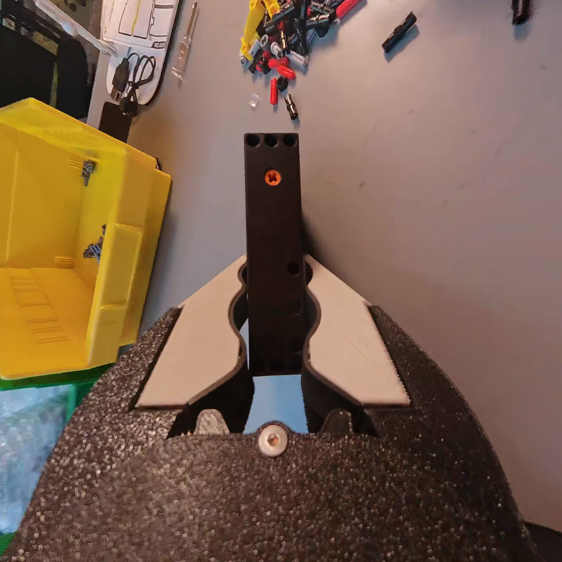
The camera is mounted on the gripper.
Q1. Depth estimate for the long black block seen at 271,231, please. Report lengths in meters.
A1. Somewhere near 0.108 m.

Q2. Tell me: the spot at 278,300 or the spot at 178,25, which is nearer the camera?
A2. The spot at 278,300 sits closer.

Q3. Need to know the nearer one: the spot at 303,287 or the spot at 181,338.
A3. The spot at 181,338, it seems.

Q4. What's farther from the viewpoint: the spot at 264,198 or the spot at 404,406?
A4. The spot at 264,198, I'd say.

